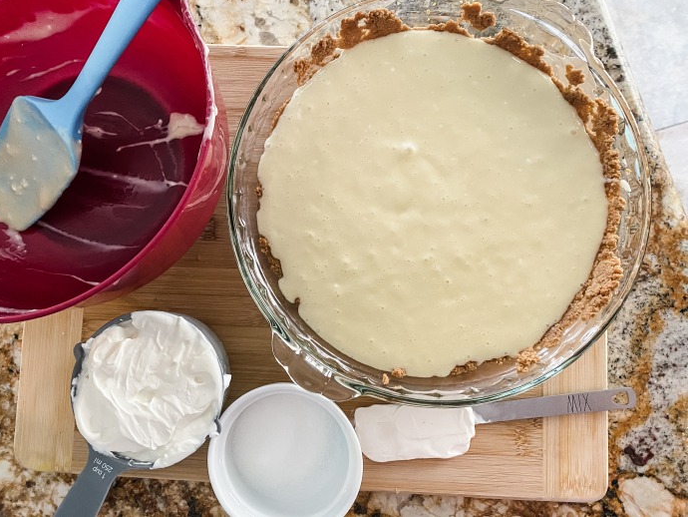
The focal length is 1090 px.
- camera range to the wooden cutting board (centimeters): 66.2
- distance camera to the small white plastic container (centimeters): 66.6
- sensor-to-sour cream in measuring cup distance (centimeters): 63.0
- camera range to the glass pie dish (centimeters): 62.6
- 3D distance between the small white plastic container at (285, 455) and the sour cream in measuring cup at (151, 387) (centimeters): 9.7
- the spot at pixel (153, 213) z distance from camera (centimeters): 63.7
